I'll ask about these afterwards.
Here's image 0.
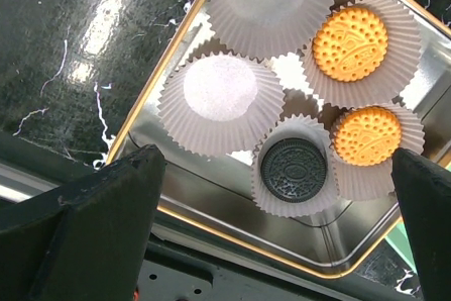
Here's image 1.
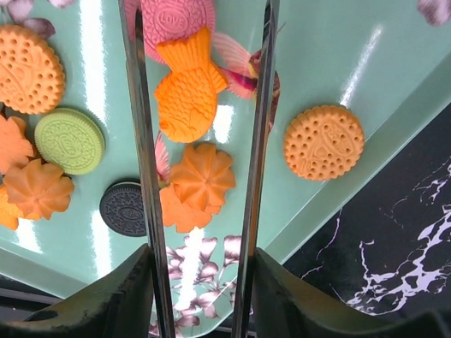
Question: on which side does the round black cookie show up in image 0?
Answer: right

